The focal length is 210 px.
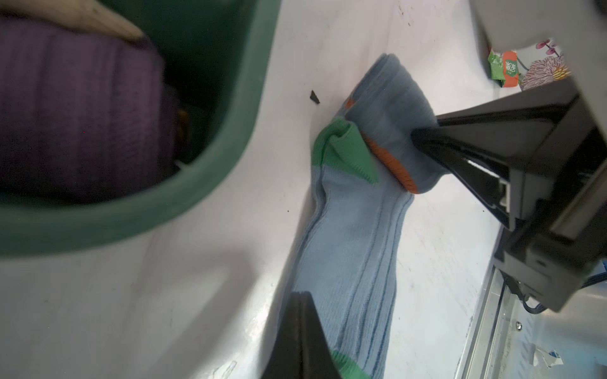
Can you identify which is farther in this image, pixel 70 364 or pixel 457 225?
pixel 457 225

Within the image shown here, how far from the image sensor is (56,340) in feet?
0.266

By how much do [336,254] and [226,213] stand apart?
73 mm

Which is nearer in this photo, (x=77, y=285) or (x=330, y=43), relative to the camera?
(x=77, y=285)

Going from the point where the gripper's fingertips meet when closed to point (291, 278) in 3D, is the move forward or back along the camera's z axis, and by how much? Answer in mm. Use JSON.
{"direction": "forward", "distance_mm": 34}

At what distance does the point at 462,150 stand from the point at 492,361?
0.249 meters

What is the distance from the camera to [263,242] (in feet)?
0.407

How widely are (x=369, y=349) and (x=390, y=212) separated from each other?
0.090 m

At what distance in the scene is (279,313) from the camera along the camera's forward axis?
12.3 centimetres

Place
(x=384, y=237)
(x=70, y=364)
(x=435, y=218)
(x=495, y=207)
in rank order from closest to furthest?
(x=70, y=364), (x=495, y=207), (x=384, y=237), (x=435, y=218)

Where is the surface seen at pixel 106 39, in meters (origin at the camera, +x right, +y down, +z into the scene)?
(-0.056, -0.039, 0.061)

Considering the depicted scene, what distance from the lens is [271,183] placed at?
0.431 ft

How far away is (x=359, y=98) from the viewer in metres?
0.140

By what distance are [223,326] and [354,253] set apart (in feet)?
0.290

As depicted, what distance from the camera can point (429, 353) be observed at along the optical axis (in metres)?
0.181

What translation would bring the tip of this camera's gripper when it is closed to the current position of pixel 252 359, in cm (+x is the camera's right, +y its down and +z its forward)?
(-2.5, 3.6, 1.8)

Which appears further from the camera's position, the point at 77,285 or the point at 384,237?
the point at 384,237

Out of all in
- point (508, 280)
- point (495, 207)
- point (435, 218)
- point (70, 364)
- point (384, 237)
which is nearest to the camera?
point (70, 364)

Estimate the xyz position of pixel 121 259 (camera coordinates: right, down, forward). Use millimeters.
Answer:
(-79, 31, 93)

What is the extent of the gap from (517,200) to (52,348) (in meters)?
0.204

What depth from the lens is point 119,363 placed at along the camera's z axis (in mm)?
89

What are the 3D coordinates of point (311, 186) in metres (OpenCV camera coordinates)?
(0.007, 0.001, 0.145)

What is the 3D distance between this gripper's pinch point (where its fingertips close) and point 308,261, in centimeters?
3.7

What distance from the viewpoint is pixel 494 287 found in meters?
0.251

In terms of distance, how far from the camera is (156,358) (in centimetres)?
9.4

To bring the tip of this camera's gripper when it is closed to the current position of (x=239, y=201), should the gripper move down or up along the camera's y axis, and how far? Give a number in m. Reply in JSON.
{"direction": "up", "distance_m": 0.042}

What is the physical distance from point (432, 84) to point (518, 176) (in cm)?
19.5
